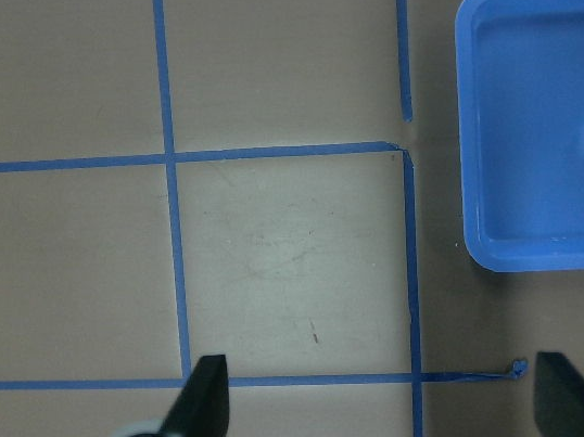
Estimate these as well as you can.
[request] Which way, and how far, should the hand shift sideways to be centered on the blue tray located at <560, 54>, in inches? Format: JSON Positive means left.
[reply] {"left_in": -7.7}
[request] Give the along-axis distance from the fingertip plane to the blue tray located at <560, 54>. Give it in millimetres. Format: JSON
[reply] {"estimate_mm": 338}
